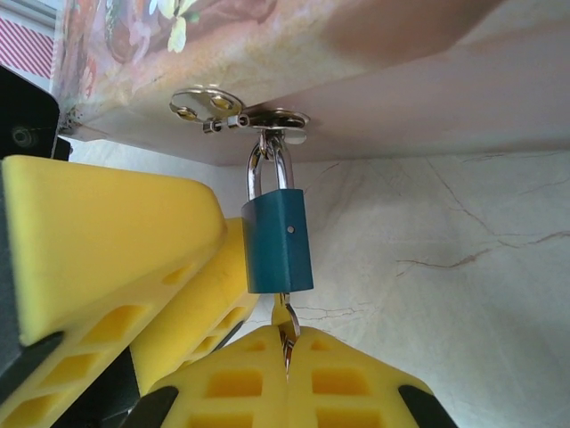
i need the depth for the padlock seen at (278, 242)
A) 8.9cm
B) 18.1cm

A

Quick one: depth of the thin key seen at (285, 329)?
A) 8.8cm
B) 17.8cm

A

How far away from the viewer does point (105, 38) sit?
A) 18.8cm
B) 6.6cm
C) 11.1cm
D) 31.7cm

C

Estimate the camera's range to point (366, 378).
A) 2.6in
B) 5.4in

A

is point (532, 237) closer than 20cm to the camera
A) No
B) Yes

B

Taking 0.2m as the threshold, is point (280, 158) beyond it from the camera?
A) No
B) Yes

A

